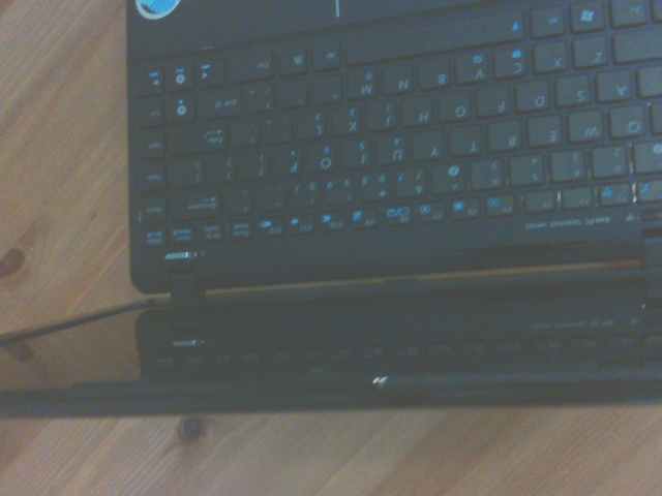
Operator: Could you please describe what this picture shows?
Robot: A black laptop with blue and white key markings sits open and upside down to the camera on a wooden surface, with a dark cable beside it.
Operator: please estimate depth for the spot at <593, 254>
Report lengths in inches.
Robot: 11.5 inches
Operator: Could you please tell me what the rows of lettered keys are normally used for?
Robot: Typing text and commands
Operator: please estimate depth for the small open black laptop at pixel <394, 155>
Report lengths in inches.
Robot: 12.3 inches
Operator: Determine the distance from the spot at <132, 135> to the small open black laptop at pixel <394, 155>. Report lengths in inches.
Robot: 5.7 inches
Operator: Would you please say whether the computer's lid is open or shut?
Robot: Open
